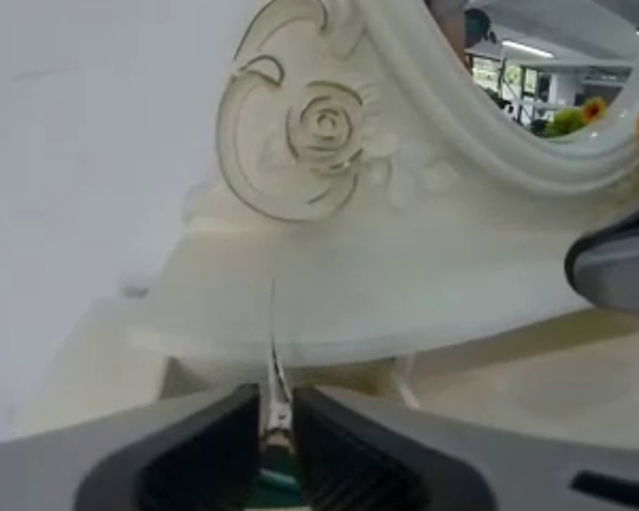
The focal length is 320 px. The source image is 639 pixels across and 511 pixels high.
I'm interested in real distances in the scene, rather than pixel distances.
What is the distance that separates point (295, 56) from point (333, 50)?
29 mm

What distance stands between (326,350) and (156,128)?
0.27 m

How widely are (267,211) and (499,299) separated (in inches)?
7.36

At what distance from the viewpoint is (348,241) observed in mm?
283

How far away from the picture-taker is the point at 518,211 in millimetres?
309

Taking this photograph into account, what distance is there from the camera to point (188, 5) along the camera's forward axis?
0.23m

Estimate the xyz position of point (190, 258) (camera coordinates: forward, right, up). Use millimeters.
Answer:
(232, -97, -3)

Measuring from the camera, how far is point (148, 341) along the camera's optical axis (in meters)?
0.16

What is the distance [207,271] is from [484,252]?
0.789ft

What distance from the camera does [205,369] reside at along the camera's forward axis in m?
0.20

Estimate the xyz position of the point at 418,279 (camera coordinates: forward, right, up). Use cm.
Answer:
(23.4, 7.3, -1.8)

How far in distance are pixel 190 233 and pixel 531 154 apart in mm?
318

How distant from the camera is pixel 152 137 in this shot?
0.950 feet

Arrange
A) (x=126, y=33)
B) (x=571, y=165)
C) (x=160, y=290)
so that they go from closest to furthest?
1. (x=160, y=290)
2. (x=126, y=33)
3. (x=571, y=165)

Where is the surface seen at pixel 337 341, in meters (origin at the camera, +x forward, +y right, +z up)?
(0.170, 0.010, -0.046)

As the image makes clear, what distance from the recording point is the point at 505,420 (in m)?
0.22

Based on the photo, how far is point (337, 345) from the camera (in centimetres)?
17.0

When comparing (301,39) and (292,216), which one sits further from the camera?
(292,216)

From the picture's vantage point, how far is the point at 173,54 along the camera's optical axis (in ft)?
0.83

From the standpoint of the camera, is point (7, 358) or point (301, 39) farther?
point (7, 358)

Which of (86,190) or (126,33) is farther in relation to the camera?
(86,190)

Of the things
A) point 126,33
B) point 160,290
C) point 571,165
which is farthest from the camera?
point 571,165

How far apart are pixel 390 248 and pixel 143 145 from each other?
0.877 ft
